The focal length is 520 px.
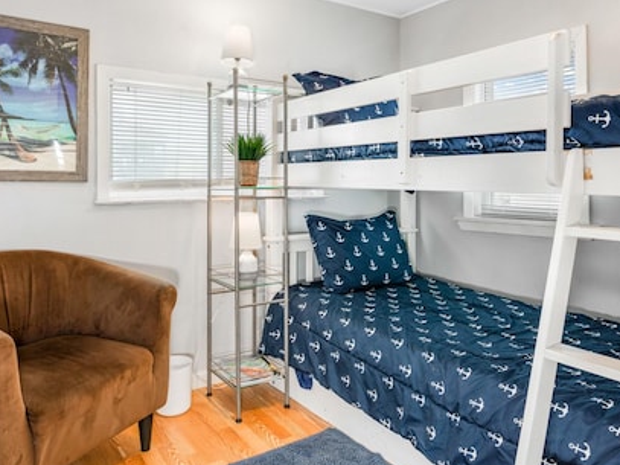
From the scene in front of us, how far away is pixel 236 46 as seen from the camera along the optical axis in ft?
8.98

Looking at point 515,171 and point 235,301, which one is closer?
point 515,171

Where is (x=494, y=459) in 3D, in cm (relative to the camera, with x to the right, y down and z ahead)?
(59, 73, 175)

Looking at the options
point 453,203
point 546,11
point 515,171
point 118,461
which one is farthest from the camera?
point 453,203

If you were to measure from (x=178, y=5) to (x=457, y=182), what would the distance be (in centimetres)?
186

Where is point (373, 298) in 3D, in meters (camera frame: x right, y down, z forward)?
(0.35, 0.35, 2.88)

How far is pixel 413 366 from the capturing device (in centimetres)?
212

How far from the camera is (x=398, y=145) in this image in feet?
7.59

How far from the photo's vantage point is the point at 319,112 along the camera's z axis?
9.15 feet

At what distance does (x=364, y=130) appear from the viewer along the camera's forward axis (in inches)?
98.7

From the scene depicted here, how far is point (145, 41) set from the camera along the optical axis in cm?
276

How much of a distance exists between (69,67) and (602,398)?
2624 mm

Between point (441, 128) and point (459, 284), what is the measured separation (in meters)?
1.53

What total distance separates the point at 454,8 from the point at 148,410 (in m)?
2.96

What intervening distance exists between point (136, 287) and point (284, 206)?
88 cm

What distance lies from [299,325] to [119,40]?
1781mm

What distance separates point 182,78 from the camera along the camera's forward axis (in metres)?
2.88

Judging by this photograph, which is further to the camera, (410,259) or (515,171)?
(410,259)

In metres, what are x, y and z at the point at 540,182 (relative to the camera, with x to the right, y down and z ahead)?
(0.78, -0.17, 1.79)

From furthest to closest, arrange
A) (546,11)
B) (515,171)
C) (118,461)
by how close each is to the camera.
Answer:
(546,11), (118,461), (515,171)

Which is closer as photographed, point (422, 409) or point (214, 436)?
point (422, 409)

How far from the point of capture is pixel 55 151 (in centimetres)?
255

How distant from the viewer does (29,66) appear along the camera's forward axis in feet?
8.04
